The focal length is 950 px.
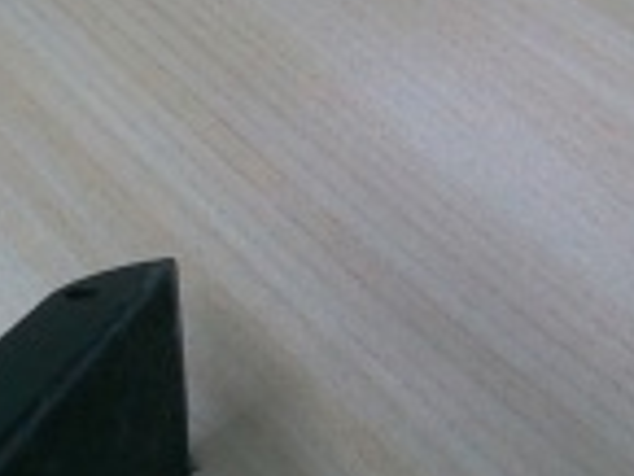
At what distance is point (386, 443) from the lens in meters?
0.103

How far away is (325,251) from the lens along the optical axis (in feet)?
0.380

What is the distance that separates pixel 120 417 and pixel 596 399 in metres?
0.053

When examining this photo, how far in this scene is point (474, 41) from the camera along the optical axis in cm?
13.0

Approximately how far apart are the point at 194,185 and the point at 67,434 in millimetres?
58

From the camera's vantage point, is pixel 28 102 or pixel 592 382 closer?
pixel 592 382

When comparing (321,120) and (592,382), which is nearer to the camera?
(592,382)

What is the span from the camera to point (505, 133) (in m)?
0.122

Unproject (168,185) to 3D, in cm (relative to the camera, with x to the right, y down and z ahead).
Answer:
(-1.8, -0.7, 12.3)

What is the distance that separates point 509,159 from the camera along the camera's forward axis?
11.9cm

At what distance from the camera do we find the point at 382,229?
0.116 m

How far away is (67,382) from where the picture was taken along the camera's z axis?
69 millimetres

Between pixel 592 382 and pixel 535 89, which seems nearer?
pixel 592 382

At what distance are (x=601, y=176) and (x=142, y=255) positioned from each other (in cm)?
5.7

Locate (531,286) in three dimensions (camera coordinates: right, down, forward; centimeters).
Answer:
(2.5, 0.6, 11.0)

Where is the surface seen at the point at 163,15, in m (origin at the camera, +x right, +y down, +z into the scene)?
(-0.021, -0.031, 0.138)

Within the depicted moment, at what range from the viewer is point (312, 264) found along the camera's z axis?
115mm

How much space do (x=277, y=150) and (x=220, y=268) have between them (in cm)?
1.8

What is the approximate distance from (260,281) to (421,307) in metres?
0.020

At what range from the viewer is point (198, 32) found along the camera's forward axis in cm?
13.6
